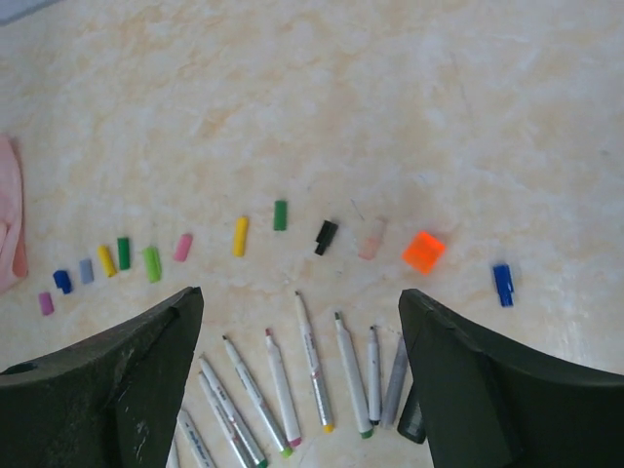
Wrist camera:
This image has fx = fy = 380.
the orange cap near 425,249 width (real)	1 inch
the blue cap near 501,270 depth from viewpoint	12 inches
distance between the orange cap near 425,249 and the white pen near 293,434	8 inches
